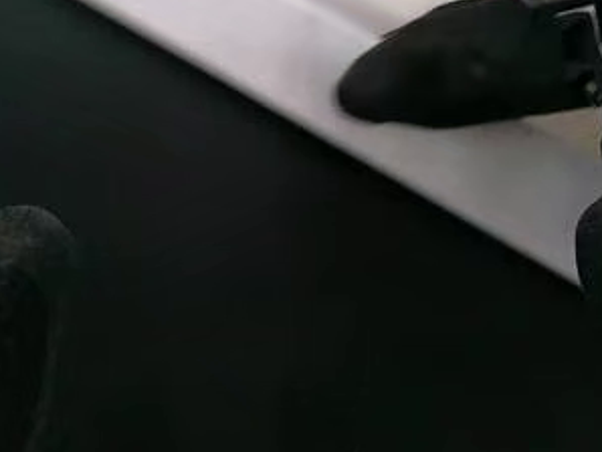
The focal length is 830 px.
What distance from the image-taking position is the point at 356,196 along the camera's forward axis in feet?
0.79

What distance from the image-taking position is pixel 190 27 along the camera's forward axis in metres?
0.25

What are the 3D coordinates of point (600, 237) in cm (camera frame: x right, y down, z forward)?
(3.5, 0.1, 10.0)

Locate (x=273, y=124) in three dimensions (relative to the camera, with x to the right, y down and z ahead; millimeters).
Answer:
(-9, -31, 251)

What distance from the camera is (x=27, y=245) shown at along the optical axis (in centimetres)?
9.1

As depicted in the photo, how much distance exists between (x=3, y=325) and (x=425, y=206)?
0.592 feet

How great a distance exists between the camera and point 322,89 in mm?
242

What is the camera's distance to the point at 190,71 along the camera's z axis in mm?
257

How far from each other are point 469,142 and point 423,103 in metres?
0.02

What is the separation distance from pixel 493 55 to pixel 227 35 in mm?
90

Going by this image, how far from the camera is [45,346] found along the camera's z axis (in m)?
0.09

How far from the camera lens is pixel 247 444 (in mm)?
182

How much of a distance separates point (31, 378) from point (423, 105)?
0.15 m

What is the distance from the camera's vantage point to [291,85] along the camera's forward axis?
0.24 meters

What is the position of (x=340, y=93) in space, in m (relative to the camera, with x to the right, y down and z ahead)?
(0.011, -0.039, 0.239)

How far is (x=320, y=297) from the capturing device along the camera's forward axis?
216 mm

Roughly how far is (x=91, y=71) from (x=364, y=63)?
8.3cm
